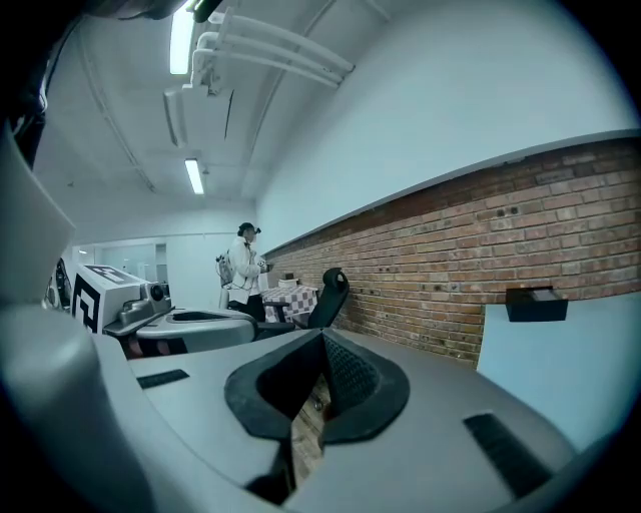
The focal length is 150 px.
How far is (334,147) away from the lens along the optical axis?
1193 millimetres

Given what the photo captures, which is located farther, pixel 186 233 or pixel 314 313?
pixel 186 233

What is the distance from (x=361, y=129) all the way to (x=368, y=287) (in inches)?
48.38

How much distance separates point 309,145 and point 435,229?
1.554 meters

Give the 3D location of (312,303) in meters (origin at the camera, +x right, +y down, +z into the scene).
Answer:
(-0.129, 0.570, 1.735)

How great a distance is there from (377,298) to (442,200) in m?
0.806

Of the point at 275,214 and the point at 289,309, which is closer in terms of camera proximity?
the point at 289,309

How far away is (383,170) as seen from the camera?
844 millimetres

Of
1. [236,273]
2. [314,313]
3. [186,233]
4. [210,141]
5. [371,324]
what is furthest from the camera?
[186,233]

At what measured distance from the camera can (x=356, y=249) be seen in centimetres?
127.5

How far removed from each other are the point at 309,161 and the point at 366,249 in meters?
1.164

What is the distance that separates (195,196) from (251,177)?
68.37 inches

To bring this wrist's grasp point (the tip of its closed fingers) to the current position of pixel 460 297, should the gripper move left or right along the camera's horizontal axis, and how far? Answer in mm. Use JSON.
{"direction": "right", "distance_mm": 745}

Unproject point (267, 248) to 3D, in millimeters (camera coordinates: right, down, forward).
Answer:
(-1225, -128, 3193)

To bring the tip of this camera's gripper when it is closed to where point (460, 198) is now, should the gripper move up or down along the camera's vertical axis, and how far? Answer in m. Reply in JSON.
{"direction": "up", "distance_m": 0.347}

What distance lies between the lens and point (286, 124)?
1813mm

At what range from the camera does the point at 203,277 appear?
3.151 metres

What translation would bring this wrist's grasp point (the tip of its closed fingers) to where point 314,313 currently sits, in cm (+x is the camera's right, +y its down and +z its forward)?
(-7.4, 47.4, 120.9)

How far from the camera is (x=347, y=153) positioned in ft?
3.529

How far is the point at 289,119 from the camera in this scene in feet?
5.666

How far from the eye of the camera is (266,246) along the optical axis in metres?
3.222

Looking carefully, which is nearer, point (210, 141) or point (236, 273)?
point (236, 273)

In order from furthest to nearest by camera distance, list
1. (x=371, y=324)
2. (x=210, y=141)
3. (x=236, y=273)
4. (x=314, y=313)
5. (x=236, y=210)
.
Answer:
(x=236, y=210) → (x=210, y=141) → (x=236, y=273) → (x=314, y=313) → (x=371, y=324)

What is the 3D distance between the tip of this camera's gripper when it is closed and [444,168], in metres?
0.876

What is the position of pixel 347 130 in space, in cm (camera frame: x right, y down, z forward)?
(19.0, -102.3, 103.6)

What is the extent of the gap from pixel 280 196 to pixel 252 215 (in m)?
2.170

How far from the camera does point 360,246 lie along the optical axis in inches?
48.72
